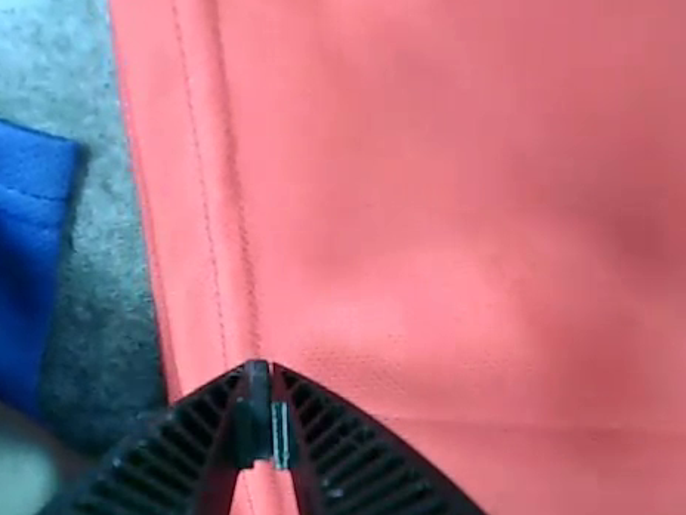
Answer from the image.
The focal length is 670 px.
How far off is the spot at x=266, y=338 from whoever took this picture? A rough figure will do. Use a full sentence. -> In camera coordinates, the spot at x=266, y=338 has a depth of 15 cm.
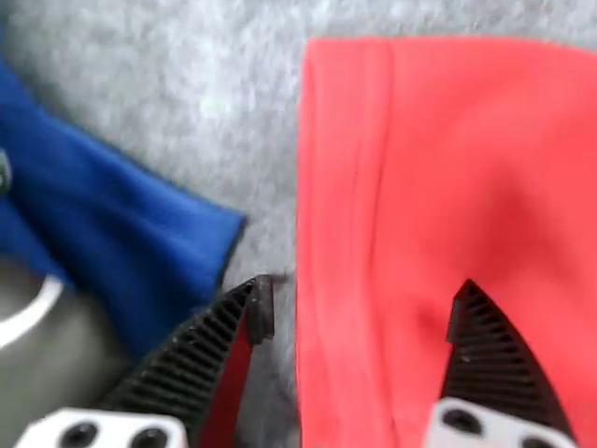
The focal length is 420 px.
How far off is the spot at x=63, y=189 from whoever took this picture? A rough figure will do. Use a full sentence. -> In camera coordinates, the spot at x=63, y=189 has a depth of 11 cm.
